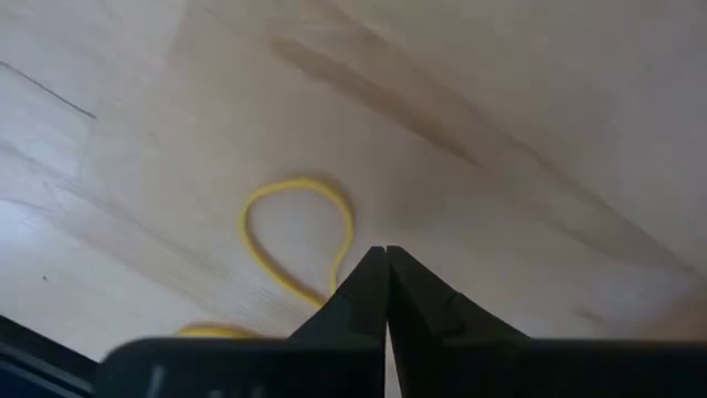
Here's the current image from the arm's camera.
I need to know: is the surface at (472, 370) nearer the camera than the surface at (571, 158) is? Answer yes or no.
Yes.
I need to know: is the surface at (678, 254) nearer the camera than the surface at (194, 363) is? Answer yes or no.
No.
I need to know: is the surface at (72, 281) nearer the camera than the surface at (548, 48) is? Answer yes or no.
No.
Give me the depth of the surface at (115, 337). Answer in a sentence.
From the lens, the surface at (115, 337) is about 156 millimetres away.
